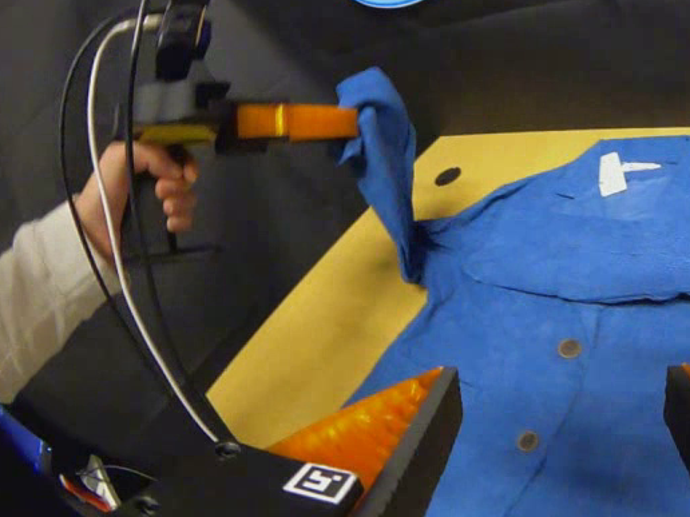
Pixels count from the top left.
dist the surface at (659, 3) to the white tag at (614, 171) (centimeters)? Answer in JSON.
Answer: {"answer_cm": 27}
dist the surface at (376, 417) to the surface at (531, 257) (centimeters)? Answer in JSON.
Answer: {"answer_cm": 40}
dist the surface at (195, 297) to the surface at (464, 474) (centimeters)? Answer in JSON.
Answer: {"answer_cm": 91}
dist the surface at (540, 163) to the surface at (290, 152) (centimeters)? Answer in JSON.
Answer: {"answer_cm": 50}
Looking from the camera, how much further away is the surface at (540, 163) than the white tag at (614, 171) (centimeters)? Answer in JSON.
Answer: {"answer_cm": 12}
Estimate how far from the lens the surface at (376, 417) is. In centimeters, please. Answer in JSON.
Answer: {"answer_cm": 12}
